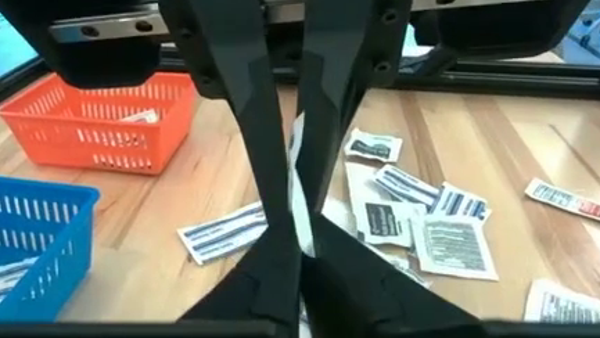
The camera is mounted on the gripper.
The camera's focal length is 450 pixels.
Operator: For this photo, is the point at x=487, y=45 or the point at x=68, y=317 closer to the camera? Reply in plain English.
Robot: It's the point at x=487, y=45.
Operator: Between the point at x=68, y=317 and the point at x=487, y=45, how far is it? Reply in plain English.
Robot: Approximately 26.1 cm.
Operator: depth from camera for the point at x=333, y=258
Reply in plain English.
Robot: 8.1 cm from the camera.
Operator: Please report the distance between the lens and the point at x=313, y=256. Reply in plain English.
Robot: About 8.7 cm.
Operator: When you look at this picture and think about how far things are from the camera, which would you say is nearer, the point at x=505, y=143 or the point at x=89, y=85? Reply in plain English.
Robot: Going with the point at x=89, y=85.
